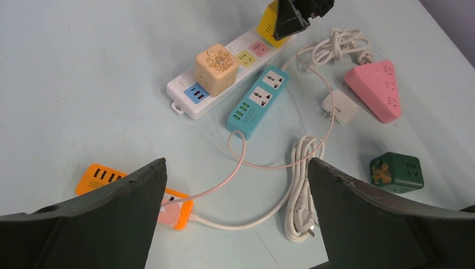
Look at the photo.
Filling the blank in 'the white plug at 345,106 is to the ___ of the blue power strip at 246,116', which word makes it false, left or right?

Left.

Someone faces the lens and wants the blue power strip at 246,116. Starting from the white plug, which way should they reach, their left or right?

Right.

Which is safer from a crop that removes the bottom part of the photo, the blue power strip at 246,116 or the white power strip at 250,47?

The white power strip.

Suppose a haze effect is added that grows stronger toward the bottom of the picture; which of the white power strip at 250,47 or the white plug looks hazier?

The white plug.

